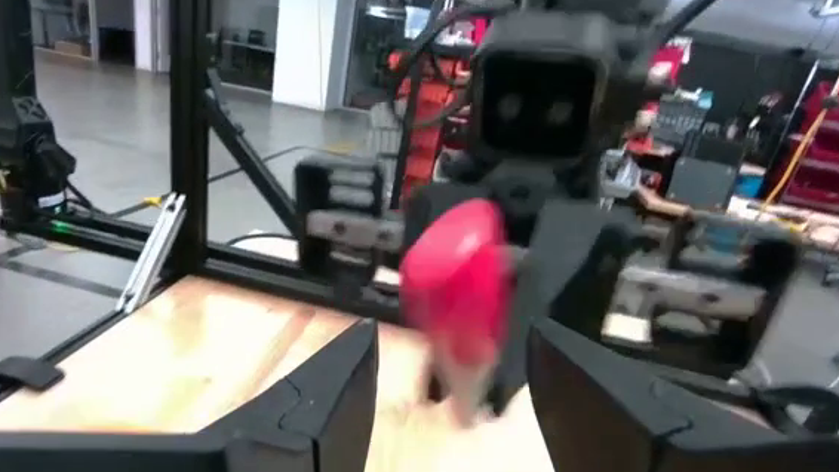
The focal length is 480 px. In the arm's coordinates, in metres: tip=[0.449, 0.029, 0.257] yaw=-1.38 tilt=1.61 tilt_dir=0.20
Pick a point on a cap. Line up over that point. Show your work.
Cap: at (457, 287)
Going straight down, the gripper lands: below the image
Offset right in the image: about -0.003 m
Offset up in the image: about -0.018 m (as if seen from straight overhead; perspective puts the point's pixel above the landing spot)
Image right, in the arm's axes = (cos(yaw), sin(yaw)) = (cos(-1.38), sin(-1.38)) = (0.190, -0.982)
Image up, in the arm's axes = (-sin(yaw), cos(yaw)) = (0.982, 0.190)
Move = offset right * image right + offset up * image up = -0.003 * (0.190, -0.982) + (-0.018) * (0.982, 0.190) = (-0.018, 0.000) m
New position = tip + move = (0.449, 0.029) + (-0.018, 0.000) = (0.431, 0.029) m
Length of the move = sqrt((-0.018)^2 + 0.000^2) = 0.018 m
Lined up already (within 0.02 m)? 0.018 < 0.02, so yes
